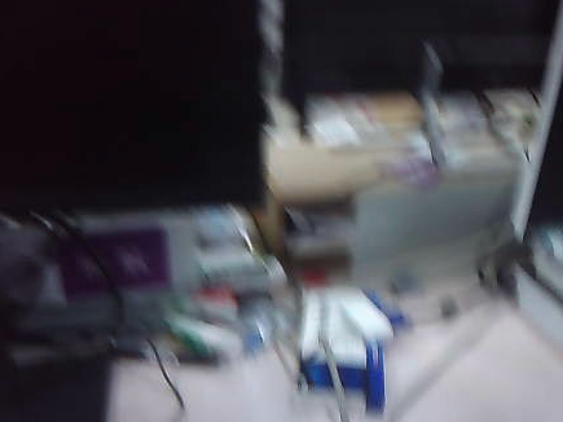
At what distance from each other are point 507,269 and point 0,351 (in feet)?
2.108

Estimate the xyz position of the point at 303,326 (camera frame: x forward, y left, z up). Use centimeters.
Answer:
(71.6, -2.7, -14.2)

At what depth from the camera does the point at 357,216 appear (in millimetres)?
741

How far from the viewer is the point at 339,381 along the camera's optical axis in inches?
24.76

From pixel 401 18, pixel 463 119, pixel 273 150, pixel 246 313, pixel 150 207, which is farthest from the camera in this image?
pixel 463 119

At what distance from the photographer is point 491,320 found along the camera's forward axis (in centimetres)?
77.3

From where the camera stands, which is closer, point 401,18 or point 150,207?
point 150,207

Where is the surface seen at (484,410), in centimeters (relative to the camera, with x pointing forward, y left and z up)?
(62.4, -22.4, -22.1)

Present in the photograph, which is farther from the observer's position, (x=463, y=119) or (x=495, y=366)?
(x=463, y=119)

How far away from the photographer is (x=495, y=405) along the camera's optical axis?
630 millimetres

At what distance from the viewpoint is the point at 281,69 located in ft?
2.716

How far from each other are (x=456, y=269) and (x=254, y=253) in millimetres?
293

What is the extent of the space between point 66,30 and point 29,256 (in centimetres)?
28.2

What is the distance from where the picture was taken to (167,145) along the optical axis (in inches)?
17.16

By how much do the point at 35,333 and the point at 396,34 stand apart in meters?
0.599

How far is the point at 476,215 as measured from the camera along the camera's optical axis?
799 mm

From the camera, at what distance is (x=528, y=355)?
70.9cm

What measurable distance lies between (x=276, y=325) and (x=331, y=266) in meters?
0.157

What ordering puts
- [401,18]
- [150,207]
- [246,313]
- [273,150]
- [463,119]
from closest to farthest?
[150,207] < [246,313] < [401,18] < [273,150] < [463,119]

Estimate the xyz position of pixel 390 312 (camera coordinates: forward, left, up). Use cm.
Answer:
(72.7, -13.7, -12.8)

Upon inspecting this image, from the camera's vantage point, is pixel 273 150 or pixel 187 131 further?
pixel 273 150

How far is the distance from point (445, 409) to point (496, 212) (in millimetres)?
308

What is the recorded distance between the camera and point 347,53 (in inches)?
32.61
